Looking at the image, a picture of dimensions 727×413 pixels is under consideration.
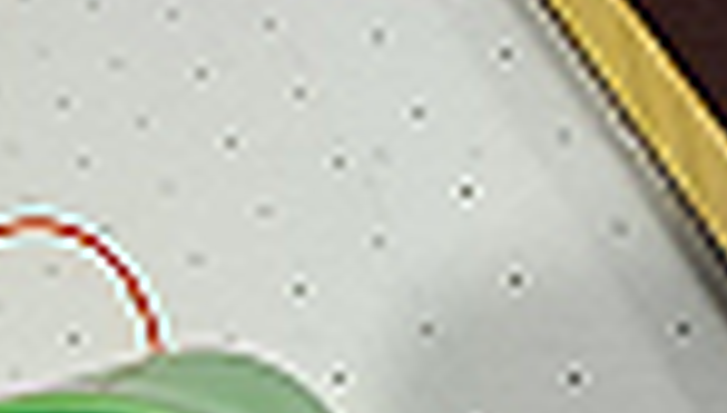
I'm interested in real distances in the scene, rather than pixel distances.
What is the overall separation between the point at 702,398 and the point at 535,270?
0.04 m

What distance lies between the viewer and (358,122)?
239 mm

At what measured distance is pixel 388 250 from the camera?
0.743ft

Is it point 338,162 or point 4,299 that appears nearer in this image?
point 338,162

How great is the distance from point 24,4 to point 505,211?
0.19 metres

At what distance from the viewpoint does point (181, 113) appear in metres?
0.27

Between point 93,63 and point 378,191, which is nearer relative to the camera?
point 378,191

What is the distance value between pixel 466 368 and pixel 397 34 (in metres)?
0.09

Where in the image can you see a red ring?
(24, 319)

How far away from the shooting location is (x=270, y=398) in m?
0.14

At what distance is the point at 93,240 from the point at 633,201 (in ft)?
0.52

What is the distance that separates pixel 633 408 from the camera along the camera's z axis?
193 millimetres

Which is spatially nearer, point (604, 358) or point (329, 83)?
point (604, 358)

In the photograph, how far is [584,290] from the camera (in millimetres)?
203

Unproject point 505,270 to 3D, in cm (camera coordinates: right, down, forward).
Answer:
(3.3, 1.5, 21.2)

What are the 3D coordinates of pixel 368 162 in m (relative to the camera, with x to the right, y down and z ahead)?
(0.001, -0.011, 0.234)

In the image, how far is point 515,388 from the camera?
0.671 ft

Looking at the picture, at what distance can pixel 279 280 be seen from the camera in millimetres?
238
